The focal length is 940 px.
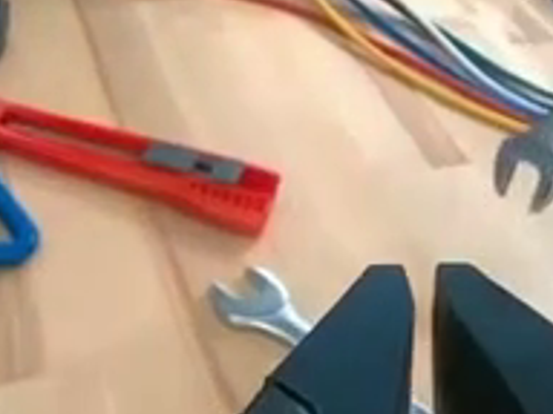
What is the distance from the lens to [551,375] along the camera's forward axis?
75mm

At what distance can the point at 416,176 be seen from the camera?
458 millimetres

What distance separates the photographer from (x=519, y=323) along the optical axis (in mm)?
86

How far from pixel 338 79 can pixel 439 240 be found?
126 millimetres

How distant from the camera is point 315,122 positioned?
1.573 feet

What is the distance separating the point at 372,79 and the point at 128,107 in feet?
0.453

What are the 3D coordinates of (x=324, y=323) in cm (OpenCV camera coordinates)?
(0.5, 1.0, 8.6)

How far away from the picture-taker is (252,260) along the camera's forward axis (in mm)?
399

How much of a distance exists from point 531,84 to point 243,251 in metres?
0.226

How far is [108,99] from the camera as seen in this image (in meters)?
0.464

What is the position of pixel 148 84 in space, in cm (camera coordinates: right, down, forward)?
(-6.4, -6.3, 48.0)

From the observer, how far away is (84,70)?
1.573 feet

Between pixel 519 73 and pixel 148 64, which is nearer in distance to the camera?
pixel 148 64

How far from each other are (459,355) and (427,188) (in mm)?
373

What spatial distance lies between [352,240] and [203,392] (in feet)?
0.351

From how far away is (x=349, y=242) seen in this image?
1.363ft

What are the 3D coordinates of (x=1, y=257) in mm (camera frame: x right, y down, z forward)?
(-105, 19, 373)

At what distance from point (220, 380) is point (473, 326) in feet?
0.899

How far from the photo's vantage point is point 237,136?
1.506 feet

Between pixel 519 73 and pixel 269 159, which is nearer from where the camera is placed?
pixel 269 159
